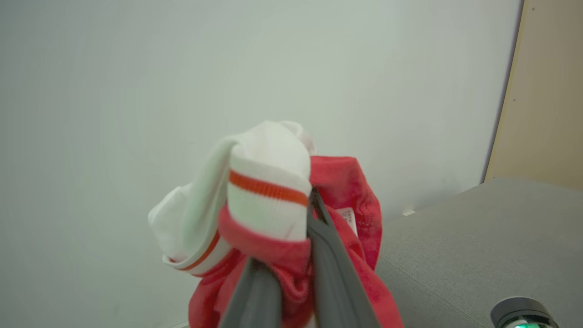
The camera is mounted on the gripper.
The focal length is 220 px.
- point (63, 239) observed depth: 466 millimetres.
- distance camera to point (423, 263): 521 millimetres.
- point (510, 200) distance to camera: 731 millimetres.
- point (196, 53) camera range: 497 millimetres.
